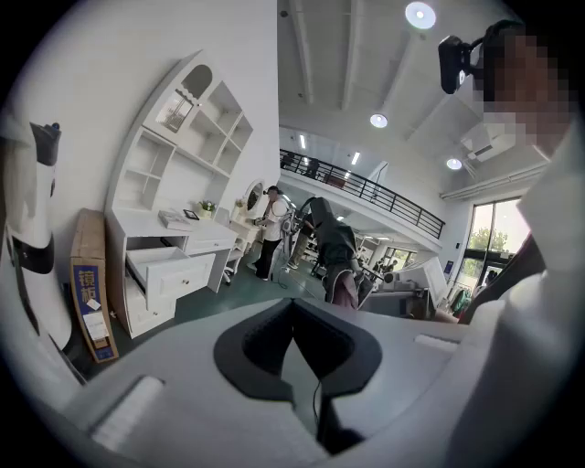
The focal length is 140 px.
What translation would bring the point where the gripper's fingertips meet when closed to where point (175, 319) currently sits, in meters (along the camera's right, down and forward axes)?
(-1.041, 0.717, 0.766)

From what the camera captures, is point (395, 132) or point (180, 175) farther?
point (395, 132)

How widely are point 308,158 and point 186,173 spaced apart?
16.202ft

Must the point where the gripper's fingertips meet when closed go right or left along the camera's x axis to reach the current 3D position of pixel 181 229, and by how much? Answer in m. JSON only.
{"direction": "left", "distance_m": 0.732}

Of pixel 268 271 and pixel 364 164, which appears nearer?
pixel 268 271

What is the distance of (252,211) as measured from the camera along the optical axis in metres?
2.704

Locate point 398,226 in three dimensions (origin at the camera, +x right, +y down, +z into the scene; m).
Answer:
(3.890, -0.237, 4.367)

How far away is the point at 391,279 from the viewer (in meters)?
0.205

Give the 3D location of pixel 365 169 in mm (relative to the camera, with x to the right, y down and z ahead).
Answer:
(2979, -2604, 5004)

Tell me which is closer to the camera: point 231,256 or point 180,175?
point 180,175

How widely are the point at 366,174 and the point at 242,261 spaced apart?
18.382ft

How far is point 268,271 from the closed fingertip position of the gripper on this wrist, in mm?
2457

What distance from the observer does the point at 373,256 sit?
5.954 metres

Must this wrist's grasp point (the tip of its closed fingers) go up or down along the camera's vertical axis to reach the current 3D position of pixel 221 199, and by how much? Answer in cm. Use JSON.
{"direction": "up", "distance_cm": 42.6}

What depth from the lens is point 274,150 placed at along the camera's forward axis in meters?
2.504

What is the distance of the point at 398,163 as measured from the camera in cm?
416.0

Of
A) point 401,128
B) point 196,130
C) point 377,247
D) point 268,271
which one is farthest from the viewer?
point 377,247

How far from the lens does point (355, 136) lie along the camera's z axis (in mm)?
4177

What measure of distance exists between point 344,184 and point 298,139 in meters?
2.631

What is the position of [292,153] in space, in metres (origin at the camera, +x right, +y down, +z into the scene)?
(0.006, -3.211, 5.094)

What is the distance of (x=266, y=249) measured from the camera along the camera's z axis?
2.448 meters

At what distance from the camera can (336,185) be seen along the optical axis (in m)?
4.865

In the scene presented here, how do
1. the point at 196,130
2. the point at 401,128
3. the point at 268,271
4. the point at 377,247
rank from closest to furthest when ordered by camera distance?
the point at 196,130, the point at 268,271, the point at 401,128, the point at 377,247

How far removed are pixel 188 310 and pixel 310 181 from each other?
15.988 feet

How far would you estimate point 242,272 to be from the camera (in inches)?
89.68

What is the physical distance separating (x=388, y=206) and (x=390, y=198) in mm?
436

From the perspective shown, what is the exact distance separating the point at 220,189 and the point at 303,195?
4.140m
